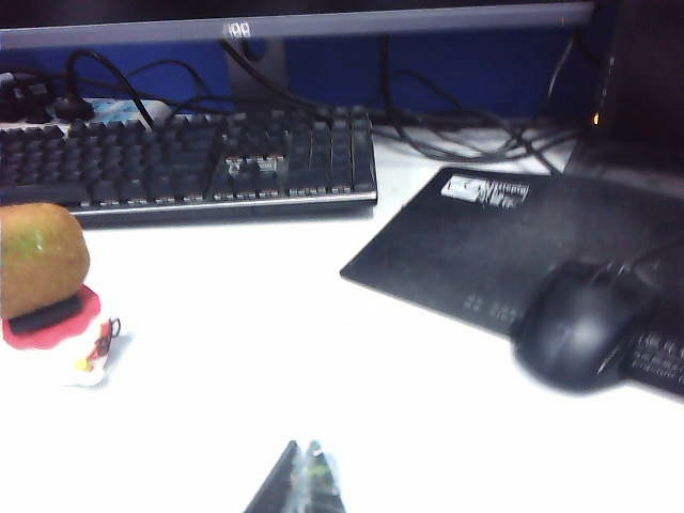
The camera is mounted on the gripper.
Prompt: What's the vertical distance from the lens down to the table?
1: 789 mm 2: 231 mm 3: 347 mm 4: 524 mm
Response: 2

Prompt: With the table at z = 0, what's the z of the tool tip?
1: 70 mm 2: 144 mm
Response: 2

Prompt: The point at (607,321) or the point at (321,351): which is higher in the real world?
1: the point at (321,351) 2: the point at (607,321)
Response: 2

